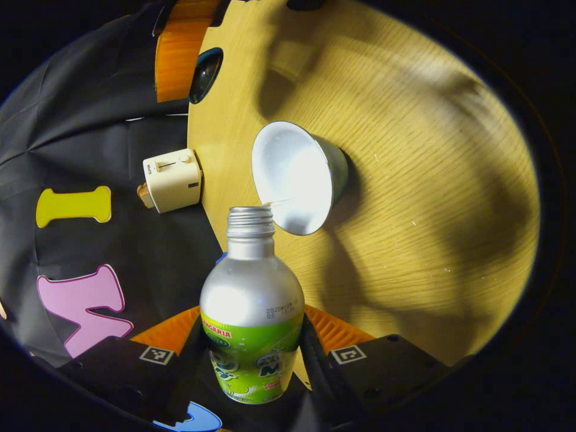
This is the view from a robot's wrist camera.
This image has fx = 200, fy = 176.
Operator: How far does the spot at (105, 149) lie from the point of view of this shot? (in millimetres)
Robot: About 462 millimetres
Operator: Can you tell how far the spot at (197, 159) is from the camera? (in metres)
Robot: About 0.498 metres
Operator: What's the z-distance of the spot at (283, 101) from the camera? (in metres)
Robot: About 0.154 metres
